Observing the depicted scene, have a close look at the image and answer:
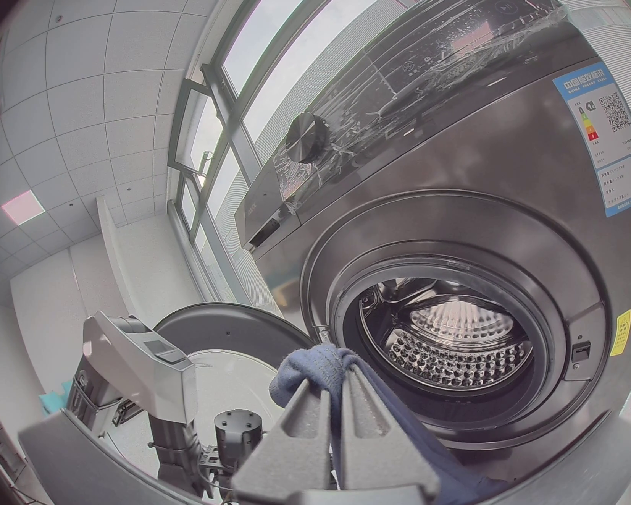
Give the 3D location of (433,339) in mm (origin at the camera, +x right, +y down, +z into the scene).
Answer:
(330, 245, 473)

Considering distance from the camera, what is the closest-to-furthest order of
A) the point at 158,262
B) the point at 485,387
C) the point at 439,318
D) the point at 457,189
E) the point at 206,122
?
1. the point at 457,189
2. the point at 485,387
3. the point at 439,318
4. the point at 206,122
5. the point at 158,262

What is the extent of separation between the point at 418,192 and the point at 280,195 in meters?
0.187

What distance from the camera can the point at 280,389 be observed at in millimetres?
76

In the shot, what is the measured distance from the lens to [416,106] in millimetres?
126

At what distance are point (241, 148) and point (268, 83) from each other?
1.787 ft

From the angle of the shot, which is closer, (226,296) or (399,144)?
(399,144)

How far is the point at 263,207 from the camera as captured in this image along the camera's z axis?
320 mm

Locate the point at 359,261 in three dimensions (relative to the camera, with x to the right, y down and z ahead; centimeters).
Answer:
(5.4, 1.1, 24.5)

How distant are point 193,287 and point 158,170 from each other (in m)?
2.146

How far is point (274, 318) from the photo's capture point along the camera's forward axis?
35.0 centimetres

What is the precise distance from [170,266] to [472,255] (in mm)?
4243

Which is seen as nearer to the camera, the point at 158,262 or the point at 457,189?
the point at 457,189

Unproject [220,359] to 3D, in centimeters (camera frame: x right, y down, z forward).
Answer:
(-17.5, 19.1, 31.4)

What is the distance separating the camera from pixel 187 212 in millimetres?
3340

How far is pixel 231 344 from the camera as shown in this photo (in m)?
0.324

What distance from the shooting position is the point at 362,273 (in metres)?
0.240

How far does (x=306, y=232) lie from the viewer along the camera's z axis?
10.95 inches

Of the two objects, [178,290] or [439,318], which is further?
[178,290]

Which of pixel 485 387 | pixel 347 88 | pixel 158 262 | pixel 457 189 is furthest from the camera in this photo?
pixel 158 262

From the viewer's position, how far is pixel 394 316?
1.875 ft

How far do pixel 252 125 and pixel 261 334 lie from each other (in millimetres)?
1696

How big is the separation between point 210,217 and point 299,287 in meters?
2.726
